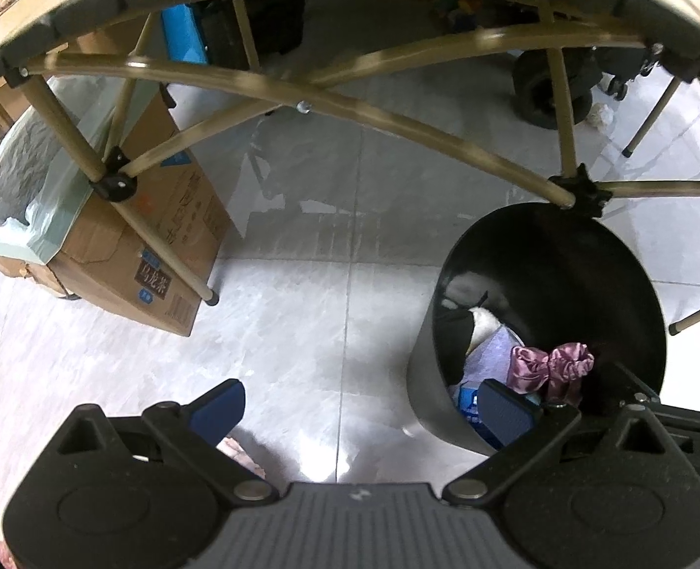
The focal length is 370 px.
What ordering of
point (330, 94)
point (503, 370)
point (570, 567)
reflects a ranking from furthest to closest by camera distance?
point (503, 370) > point (330, 94) > point (570, 567)

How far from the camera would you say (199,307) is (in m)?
0.546

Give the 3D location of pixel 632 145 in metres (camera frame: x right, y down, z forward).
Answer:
(0.629, -0.318, 0.598)

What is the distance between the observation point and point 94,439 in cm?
7.2

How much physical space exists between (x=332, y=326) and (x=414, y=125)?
1.217 feet

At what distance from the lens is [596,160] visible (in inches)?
24.56

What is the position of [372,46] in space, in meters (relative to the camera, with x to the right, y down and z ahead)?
(0.052, -0.595, 0.780)

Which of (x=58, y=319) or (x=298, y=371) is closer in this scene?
(x=298, y=371)

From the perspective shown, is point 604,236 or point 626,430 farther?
point 604,236

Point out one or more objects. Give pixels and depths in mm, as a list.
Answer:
- crumpled pink-purple satin cloth (552, 364): 362 mm
- black round trash bin (585, 268): 309 mm
- green bag (60, 219): 242 mm

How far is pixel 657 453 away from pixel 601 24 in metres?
0.185

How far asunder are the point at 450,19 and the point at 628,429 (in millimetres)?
1057

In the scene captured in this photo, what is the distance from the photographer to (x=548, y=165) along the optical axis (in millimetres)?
619

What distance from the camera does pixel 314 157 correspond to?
64.4 cm

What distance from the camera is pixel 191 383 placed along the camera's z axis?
50.1cm

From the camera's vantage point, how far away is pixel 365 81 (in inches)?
28.44

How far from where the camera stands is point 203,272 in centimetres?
54.1

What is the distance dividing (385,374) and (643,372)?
1.098ft
